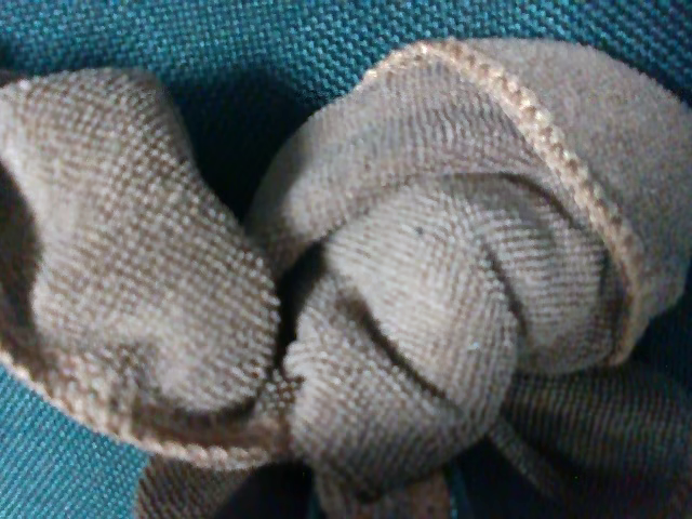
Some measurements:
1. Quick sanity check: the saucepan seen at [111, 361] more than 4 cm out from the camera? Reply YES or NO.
No saucepan in view, so I can't say.
